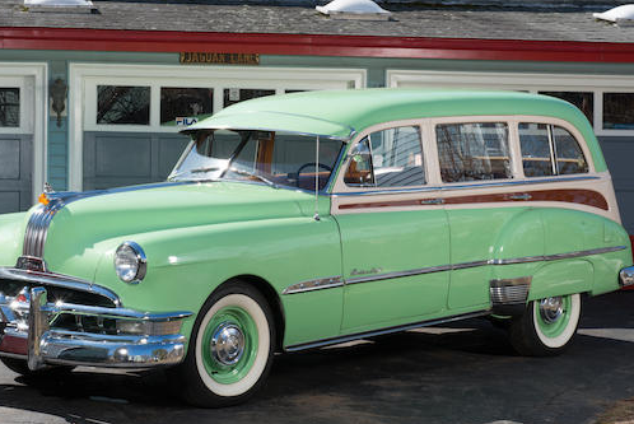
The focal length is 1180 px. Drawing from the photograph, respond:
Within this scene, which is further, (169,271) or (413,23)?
(413,23)

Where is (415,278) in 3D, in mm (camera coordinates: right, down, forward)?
(652, 438, 7812)

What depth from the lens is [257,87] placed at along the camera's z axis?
12.7 meters

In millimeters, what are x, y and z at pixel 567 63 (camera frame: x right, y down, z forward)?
(2744, -1634, 13026)

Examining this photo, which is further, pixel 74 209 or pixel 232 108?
pixel 232 108

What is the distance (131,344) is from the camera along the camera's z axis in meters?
6.37

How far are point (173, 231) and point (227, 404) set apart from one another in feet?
3.49

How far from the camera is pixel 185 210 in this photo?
23.3 feet

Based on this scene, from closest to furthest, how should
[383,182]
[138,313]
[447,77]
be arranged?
[138,313], [383,182], [447,77]

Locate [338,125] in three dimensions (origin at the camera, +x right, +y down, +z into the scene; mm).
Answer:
(136, -562, 7674)

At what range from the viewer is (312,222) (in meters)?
7.30

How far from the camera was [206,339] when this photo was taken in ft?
22.2

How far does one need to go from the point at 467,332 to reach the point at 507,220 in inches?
74.4

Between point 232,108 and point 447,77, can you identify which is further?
point 447,77

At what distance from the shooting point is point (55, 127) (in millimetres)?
12328

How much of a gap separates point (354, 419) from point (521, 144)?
2.90 meters

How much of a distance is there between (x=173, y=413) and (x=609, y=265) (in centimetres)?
394

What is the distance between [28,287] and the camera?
6.73 m

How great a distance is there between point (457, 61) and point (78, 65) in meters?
4.09

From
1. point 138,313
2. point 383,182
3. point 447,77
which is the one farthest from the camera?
point 447,77

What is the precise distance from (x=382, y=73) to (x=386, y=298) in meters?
5.57

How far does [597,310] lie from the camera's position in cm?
1154

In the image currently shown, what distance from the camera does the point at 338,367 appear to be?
8334 millimetres
